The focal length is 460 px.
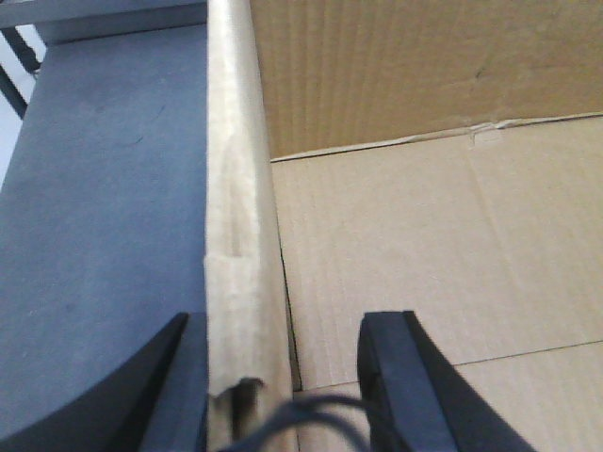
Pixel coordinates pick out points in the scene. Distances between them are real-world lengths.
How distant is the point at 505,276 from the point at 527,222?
1.65 inches

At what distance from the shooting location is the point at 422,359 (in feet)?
0.278

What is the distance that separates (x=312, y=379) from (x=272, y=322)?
18.4 centimetres

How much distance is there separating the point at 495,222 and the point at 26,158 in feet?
2.171

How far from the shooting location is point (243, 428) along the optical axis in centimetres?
8.1

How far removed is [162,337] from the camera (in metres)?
0.094

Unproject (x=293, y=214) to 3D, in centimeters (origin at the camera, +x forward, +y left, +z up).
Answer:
(31.0, -0.3, -0.5)

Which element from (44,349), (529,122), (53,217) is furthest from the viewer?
(53,217)

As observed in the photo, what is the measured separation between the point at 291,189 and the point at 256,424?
0.790ft

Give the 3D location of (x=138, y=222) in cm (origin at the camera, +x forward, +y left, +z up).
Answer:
(60.4, 19.5, -2.2)

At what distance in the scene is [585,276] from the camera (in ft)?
0.934

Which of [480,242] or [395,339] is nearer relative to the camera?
[395,339]

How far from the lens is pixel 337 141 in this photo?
1.054 ft

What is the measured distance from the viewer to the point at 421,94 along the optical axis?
290 millimetres

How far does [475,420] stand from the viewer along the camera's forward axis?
69 millimetres

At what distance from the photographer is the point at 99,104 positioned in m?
0.748

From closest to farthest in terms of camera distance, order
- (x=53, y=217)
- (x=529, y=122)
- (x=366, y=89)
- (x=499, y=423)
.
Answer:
1. (x=499, y=423)
2. (x=366, y=89)
3. (x=529, y=122)
4. (x=53, y=217)

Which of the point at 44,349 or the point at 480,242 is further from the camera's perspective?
the point at 44,349

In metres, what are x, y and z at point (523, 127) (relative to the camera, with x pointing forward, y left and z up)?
(0.331, -0.165, 0.055)

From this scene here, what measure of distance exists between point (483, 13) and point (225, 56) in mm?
176

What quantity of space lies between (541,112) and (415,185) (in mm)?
103

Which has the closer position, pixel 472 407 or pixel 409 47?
pixel 472 407

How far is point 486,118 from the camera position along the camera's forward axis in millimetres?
322
